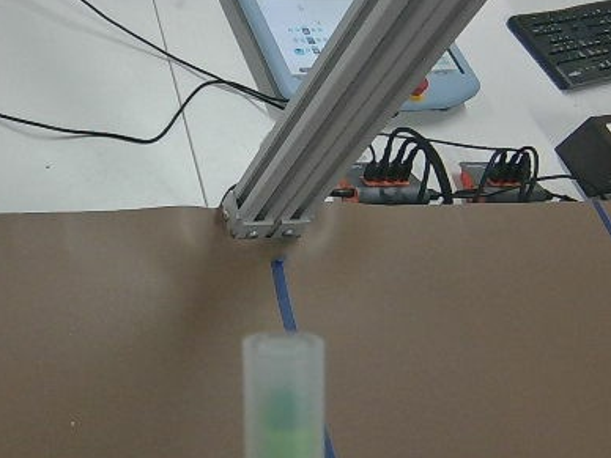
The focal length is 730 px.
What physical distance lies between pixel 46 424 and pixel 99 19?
0.500 metres

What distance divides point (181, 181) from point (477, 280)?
29.5 centimetres

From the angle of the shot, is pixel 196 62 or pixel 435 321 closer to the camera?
pixel 435 321

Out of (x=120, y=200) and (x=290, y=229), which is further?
(x=120, y=200)

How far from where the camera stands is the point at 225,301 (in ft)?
1.799

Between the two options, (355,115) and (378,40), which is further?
(355,115)

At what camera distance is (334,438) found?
0.531 metres

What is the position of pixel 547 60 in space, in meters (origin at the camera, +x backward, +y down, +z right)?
(-1.106, -0.250, 0.356)

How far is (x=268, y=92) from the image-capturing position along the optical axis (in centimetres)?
83.3

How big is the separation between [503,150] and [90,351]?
554mm

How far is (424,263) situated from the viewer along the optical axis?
655 millimetres

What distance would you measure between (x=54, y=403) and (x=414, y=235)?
0.347 metres

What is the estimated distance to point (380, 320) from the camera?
1.975ft

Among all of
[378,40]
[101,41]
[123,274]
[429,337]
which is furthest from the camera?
[101,41]

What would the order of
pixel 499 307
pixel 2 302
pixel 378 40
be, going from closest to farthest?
pixel 378 40 → pixel 2 302 → pixel 499 307

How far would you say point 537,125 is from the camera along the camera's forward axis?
1028 mm

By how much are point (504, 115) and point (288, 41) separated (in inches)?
12.99

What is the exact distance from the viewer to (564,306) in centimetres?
70.2

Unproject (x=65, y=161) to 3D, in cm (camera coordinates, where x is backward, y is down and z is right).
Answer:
(-67.8, -6.4, -22.9)

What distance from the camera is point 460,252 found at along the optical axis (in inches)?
26.81

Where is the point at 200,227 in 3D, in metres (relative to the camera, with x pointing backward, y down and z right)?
(-0.569, -0.001, -0.082)

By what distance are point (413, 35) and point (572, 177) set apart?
64.4 cm

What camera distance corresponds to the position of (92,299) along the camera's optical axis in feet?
1.648
